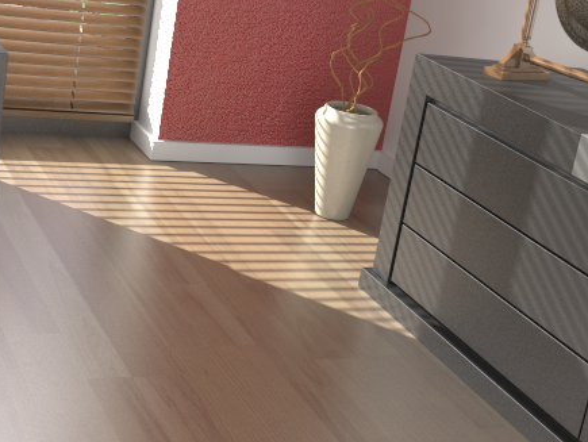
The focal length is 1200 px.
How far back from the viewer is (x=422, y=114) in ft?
9.13

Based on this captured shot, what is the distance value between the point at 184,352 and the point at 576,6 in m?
1.12

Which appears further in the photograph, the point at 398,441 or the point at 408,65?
the point at 408,65

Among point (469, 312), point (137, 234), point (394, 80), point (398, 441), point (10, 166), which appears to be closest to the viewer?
point (398, 441)

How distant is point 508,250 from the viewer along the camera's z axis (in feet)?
8.10

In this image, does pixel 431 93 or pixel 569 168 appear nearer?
pixel 569 168

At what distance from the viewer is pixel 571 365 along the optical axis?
2.28 meters

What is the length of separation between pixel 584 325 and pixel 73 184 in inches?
64.9

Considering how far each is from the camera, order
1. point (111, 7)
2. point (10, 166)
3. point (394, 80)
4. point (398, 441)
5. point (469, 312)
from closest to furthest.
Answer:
point (398, 441), point (469, 312), point (10, 166), point (111, 7), point (394, 80)

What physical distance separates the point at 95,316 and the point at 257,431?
53cm

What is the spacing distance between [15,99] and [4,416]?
175 centimetres

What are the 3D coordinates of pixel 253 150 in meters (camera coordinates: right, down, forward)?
(-0.13, -0.23, 3.85)

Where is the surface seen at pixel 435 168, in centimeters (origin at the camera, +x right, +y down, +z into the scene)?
(32, -12, 272)

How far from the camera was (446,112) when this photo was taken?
2.69 meters

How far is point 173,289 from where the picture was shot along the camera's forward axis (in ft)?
9.15

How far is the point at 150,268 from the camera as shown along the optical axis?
289 cm

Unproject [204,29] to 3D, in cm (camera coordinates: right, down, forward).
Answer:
(-27, -59, 365)

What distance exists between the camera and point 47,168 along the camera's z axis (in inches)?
137

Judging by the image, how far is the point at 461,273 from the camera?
8.61 feet

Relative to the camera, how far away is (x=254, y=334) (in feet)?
8.63

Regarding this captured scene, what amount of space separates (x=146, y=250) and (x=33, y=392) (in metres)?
0.81

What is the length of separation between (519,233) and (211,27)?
60.8 inches
